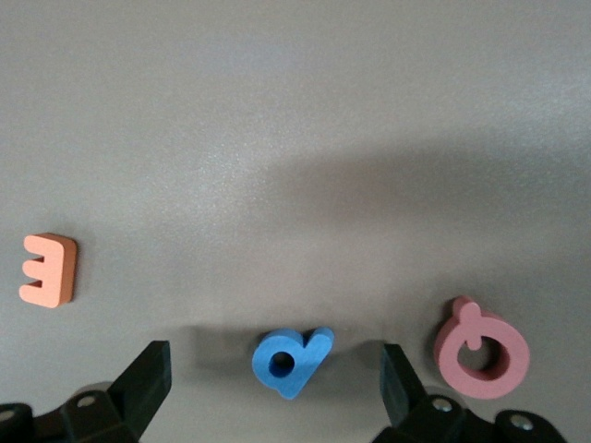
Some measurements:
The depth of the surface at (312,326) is 151 mm.
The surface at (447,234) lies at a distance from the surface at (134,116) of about 138 mm.
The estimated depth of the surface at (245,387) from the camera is 159 mm.
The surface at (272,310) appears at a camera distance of 153 mm.
